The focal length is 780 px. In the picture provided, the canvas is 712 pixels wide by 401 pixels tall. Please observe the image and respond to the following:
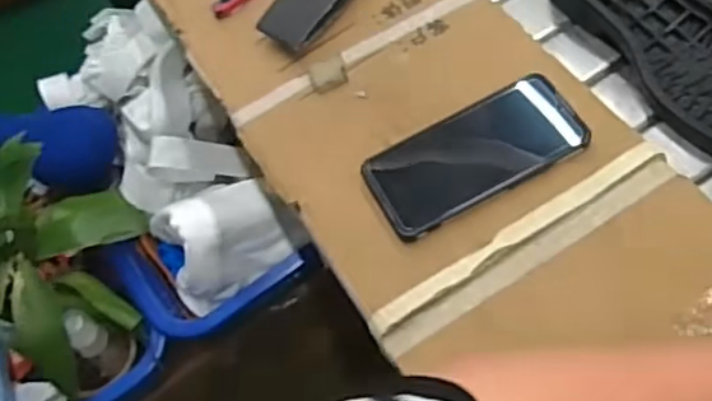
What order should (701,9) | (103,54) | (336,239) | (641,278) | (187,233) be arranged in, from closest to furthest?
(641,278)
(336,239)
(701,9)
(187,233)
(103,54)

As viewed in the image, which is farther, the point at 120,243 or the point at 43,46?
the point at 43,46

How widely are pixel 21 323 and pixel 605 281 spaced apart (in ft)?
1.553

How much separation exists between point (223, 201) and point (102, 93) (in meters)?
0.180

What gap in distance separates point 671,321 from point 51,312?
0.502 m

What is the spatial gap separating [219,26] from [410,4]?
0.175 metres

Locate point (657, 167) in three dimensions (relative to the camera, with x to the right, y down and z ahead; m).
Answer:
(0.219, -0.024, 0.559)

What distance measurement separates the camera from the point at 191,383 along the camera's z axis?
0.902 metres

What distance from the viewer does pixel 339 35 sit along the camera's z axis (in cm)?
68.3

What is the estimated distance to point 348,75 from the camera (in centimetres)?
65.9

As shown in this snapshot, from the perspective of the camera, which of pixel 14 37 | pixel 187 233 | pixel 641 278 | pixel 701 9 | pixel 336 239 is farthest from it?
pixel 14 37

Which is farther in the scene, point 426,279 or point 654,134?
point 654,134

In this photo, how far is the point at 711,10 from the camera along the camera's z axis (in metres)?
0.645

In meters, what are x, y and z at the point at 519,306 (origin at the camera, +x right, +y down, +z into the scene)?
(0.111, 0.072, 0.530)

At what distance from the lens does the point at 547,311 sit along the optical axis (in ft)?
1.717

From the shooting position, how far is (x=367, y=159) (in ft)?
2.016

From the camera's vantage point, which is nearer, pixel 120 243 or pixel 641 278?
pixel 641 278

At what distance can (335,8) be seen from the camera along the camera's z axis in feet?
2.265

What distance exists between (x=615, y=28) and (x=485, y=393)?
1.084 feet

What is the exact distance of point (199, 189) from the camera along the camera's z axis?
806mm

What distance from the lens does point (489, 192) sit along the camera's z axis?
22.87 inches

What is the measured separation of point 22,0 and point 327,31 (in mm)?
1349

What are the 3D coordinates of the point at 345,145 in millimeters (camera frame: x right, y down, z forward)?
(-8, -44, 625)
